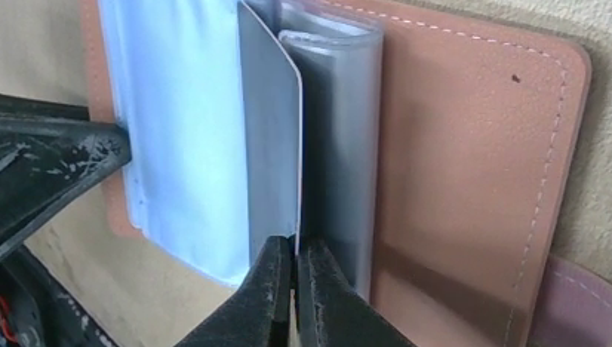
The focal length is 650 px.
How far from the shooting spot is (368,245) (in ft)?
0.50

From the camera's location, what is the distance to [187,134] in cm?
18.7

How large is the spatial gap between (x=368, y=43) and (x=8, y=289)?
1.167 feet

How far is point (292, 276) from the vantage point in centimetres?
12.2

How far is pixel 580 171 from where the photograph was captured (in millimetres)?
114

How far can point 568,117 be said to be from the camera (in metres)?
0.11

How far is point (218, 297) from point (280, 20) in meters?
0.12

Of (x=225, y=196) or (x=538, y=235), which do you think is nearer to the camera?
(x=538, y=235)

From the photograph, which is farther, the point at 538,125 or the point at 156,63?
the point at 156,63

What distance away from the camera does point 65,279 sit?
0.35m

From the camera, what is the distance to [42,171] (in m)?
0.21

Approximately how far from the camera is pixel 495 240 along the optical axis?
0.13 m

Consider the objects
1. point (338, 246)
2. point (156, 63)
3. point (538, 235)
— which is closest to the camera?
point (538, 235)

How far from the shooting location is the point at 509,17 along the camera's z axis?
0.12 metres

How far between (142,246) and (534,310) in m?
0.18

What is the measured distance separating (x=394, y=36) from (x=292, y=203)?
0.05 metres

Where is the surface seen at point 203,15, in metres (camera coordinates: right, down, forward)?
(-0.026, -0.040, 0.165)

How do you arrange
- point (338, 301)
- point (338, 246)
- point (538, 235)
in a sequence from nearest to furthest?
1. point (338, 301)
2. point (538, 235)
3. point (338, 246)

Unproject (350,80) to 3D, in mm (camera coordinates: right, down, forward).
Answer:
(9, -19, 134)

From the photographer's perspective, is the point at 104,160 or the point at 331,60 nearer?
the point at 331,60

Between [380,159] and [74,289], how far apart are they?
25.9 centimetres

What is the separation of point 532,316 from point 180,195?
113 millimetres

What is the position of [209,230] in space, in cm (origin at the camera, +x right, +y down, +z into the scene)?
(-3.0, 1.8, 19.8)
